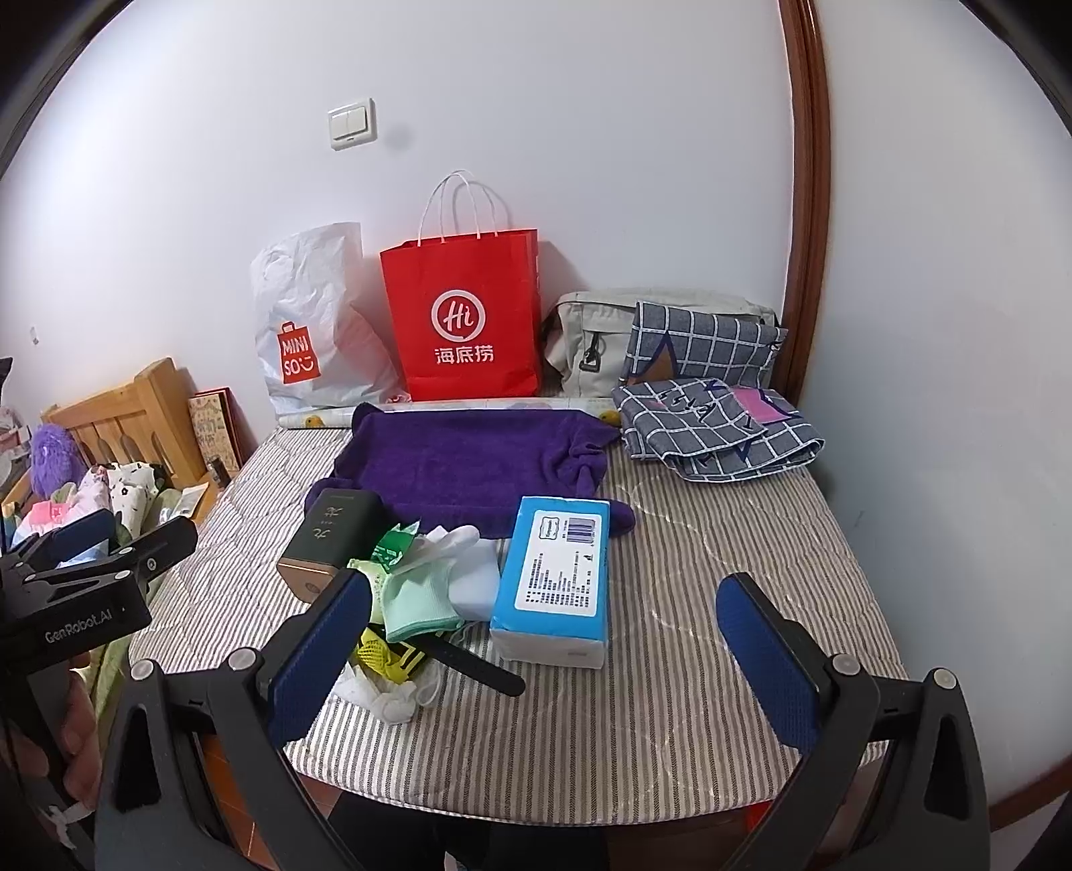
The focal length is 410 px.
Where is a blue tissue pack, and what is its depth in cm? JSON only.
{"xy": [553, 580], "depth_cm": 33.1}
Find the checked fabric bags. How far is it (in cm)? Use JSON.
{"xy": [711, 423], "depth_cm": 53.8}
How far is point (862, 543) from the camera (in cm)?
50.8
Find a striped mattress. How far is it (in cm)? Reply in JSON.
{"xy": [704, 537], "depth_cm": 44.0}
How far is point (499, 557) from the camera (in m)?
0.429
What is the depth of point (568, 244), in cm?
64.4
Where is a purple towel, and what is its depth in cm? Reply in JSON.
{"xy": [463, 463], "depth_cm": 55.5}
